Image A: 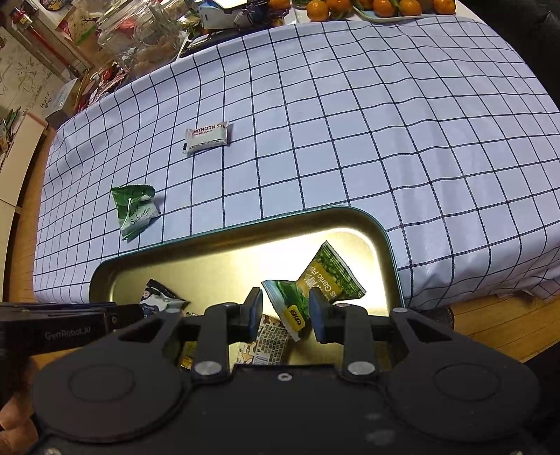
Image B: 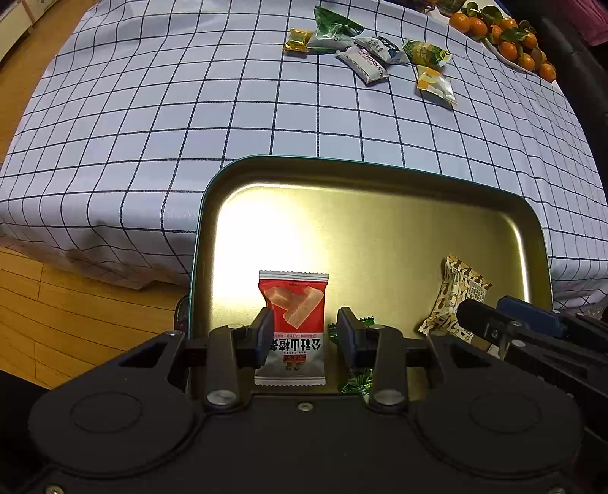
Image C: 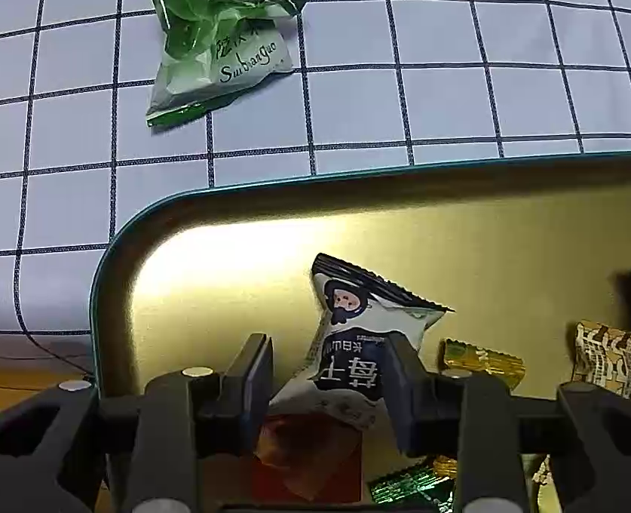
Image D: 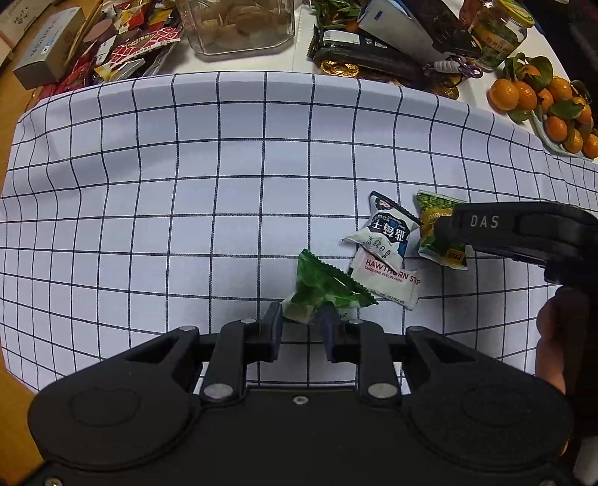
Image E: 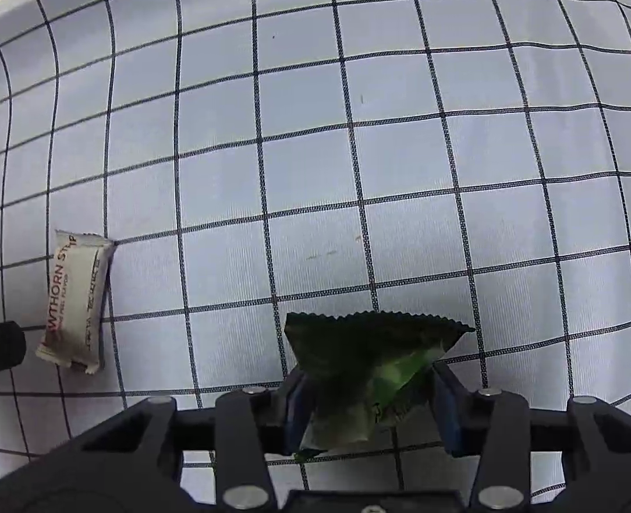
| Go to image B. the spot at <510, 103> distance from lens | 309 millimetres. |
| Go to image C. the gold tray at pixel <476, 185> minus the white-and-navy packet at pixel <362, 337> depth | 28 millimetres. |
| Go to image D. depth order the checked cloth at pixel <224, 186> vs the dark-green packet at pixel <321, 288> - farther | The checked cloth. |
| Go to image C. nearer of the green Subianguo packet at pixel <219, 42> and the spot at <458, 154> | The green Subianguo packet at pixel <219, 42>. |
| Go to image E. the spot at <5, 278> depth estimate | 205 millimetres. |
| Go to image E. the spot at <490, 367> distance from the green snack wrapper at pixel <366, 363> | 76 millimetres. |
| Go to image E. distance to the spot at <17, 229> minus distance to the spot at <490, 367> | 37 millimetres. |
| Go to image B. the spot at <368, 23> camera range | 306 millimetres. |
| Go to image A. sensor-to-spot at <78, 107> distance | 428 millimetres. |
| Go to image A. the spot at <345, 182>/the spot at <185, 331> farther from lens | The spot at <345, 182>. |
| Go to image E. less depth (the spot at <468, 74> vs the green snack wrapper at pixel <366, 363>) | The green snack wrapper at pixel <366, 363>. |
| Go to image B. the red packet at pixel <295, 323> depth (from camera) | 184 millimetres. |
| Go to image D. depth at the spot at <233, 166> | 242 millimetres. |
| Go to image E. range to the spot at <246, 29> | 200 millimetres. |
